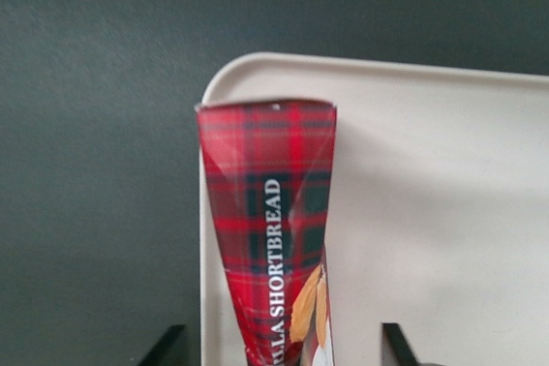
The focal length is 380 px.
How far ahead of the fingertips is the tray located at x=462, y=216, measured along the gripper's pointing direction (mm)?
Roughly 73mm
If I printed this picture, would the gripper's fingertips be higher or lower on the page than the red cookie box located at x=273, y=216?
Lower
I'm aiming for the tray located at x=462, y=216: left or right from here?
Right
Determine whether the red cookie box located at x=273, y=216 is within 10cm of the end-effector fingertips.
Yes
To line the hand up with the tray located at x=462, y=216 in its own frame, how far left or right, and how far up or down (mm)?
Right by 106mm, up by 38mm
